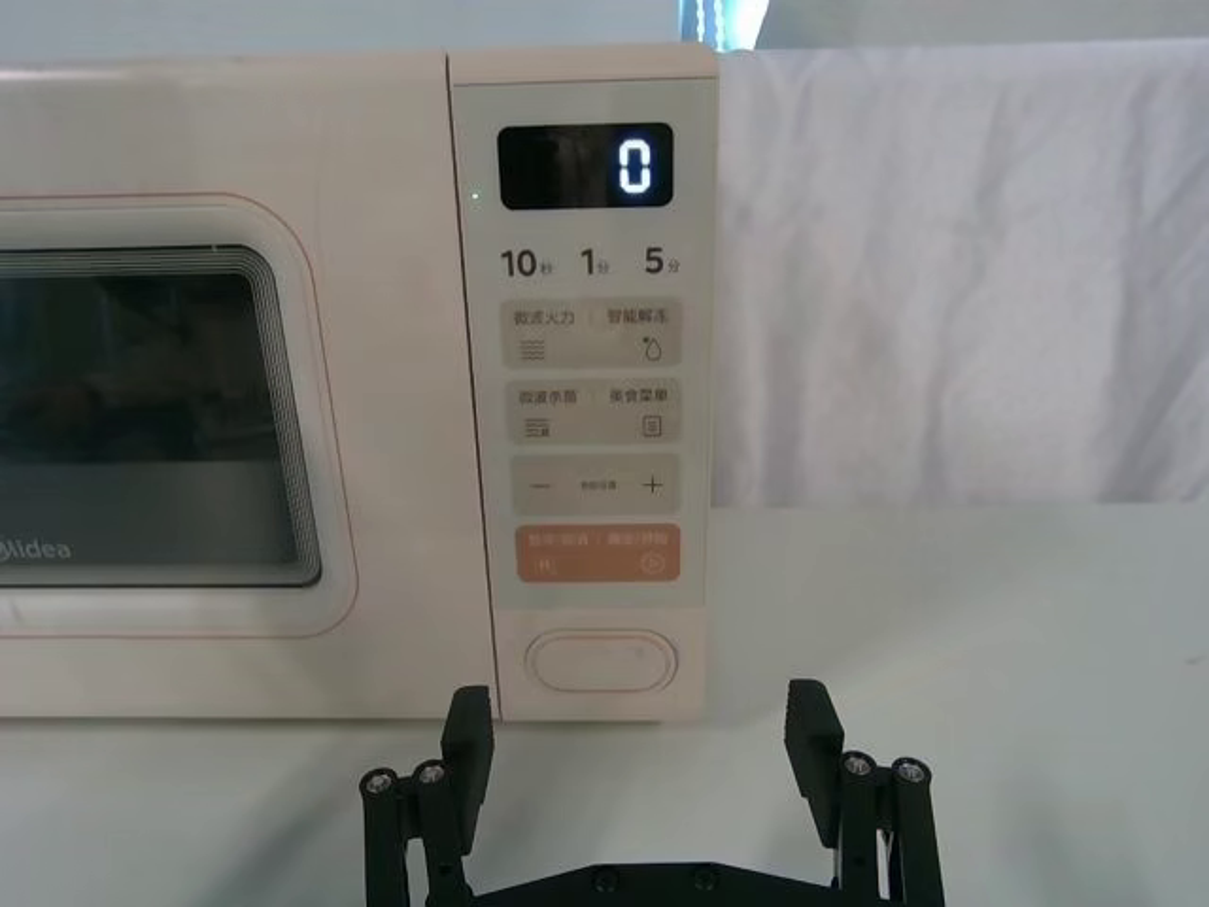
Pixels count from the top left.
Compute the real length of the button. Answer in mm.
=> 58 mm
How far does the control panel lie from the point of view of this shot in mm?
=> 244 mm
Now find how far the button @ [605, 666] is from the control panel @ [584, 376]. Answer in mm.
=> 114 mm
